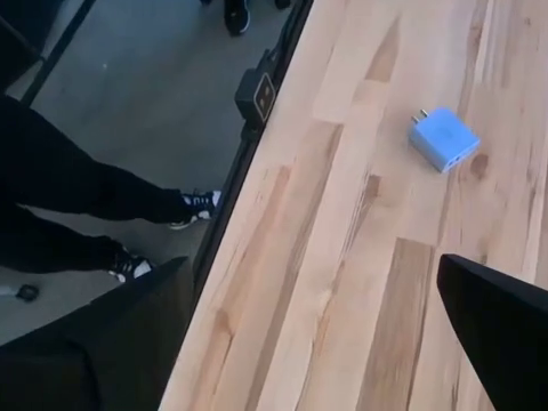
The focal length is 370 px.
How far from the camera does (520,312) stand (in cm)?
7.3

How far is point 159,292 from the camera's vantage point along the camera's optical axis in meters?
0.083

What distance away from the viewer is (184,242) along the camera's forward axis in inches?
51.94

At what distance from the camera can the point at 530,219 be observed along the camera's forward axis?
360mm

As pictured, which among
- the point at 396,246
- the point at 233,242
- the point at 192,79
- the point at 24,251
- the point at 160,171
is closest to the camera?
the point at 396,246

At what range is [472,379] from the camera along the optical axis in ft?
1.055

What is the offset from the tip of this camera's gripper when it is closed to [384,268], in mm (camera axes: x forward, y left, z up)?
(263, -98, -46)

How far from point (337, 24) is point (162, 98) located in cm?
127.3

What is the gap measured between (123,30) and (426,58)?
70.87 inches

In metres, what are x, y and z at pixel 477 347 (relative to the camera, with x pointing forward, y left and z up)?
(0.087, -0.049, -0.035)

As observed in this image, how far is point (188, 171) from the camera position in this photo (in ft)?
4.765

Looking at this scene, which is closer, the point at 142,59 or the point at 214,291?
the point at 214,291

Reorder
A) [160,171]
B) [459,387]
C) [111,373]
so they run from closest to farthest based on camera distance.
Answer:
[111,373] → [459,387] → [160,171]

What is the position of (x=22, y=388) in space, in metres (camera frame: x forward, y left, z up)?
(0.047, 0.031, -0.023)

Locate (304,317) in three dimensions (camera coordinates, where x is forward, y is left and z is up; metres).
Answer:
(0.370, -0.031, -0.113)

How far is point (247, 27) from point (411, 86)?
4.650 feet

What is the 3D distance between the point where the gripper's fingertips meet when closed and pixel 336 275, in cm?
28.0

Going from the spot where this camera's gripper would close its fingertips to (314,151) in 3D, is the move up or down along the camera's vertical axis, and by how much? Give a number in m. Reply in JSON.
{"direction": "up", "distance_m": 0.083}

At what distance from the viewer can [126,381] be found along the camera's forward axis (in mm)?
71

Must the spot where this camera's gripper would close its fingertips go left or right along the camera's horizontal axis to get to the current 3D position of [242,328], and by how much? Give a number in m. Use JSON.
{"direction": "left", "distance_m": 0.046}

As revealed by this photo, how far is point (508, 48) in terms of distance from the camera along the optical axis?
1.425 ft

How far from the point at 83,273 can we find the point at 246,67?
3.388 ft

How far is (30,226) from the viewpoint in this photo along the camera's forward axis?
879 mm

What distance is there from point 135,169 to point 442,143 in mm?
1352

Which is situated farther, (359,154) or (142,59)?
(142,59)

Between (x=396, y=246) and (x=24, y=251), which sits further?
(x=24, y=251)

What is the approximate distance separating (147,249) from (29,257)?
1.504 ft
